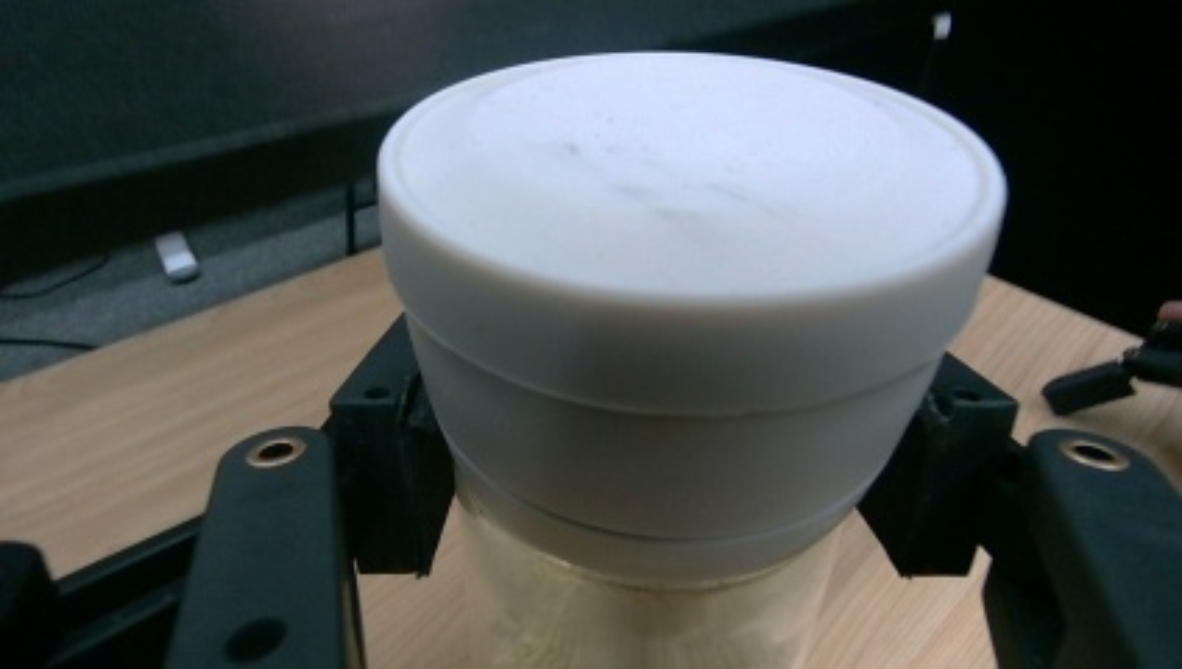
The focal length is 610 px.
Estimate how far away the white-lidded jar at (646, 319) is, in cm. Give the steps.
Physical span ≈ 5.6 cm
Endpoints: (402, 299), (946, 344)
Span in the image = sqrt((946 - 402)^2 + (344 - 299)^2) = 546 px
Distance = focal length * physical span / span in the image = 610 * 5.6 / 546 = 6.3 cm
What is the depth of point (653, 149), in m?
0.07
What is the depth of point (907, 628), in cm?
23.9
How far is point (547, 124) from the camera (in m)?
0.07
